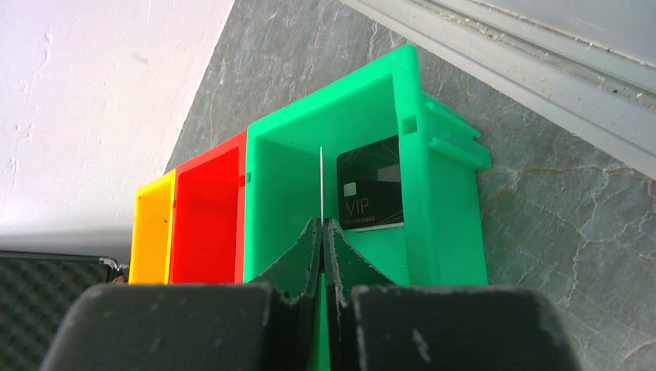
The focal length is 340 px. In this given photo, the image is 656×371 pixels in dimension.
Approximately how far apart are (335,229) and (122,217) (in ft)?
1.890

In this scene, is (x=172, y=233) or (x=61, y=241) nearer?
(x=172, y=233)

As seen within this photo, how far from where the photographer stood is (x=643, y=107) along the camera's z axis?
0.141 m

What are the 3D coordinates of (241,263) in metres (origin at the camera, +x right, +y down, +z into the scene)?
(-0.050, 0.046, 0.199)

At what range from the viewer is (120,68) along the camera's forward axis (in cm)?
43.0

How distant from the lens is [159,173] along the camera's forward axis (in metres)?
0.556

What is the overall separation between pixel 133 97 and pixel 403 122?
455 millimetres

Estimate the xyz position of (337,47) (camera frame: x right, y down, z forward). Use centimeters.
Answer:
(0.9, -11.8, 28.1)

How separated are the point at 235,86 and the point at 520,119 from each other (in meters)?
0.326

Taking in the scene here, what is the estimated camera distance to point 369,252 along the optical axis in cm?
22.2

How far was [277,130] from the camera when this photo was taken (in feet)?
0.655

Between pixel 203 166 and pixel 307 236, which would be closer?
pixel 307 236

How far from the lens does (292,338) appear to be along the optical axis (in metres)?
0.049

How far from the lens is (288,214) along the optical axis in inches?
8.31

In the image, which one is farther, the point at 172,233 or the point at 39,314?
the point at 39,314

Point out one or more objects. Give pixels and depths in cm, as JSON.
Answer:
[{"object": "thin card", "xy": [322, 193], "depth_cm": 22.3}, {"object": "black VIP card", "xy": [371, 193], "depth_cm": 21.3}]

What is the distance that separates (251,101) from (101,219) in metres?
0.379

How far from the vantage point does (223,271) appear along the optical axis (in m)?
0.304
